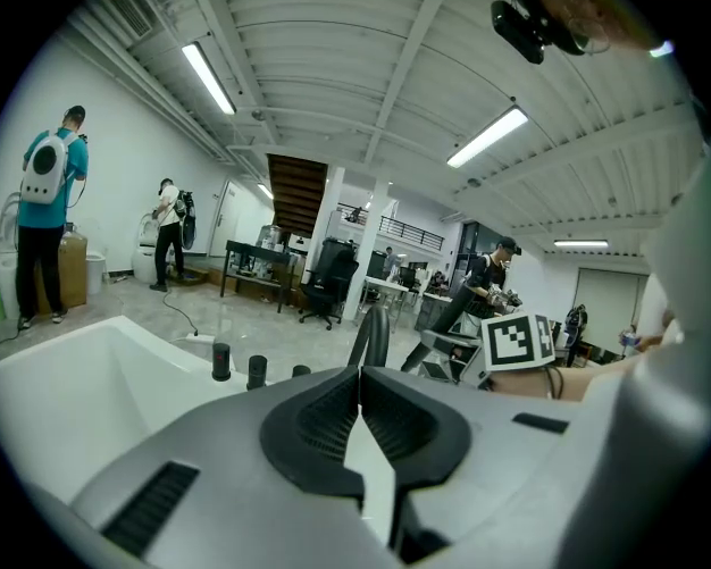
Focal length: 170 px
Q1. Depth of point (x=349, y=128) from the viewer?
A1. 2.06 m.

Q2. Tell which is farther away: point (x=241, y=216) or point (x=325, y=223).
A2. Point (x=241, y=216).

Q3. Give me the range from the camera to point (x=244, y=212).
A3. 4.52 m.

